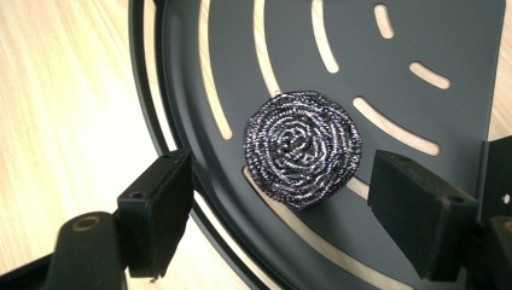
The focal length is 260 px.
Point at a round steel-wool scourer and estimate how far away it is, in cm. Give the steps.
Position in the image: (303, 141)
Edges: (250, 172), (352, 121)
Size in pixels = sqrt((352 - 250)^2 + (172 - 121)^2) = 114 px
Physical size: about 5.5 cm
Depth = focal length * physical size / size in pixels = 260 * 5.5 / 114 = 12.5 cm
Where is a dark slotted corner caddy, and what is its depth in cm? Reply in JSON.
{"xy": [447, 38], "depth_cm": 16.0}
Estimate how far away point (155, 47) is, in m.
0.188
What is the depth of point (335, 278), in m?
0.148
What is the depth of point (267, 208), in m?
0.161
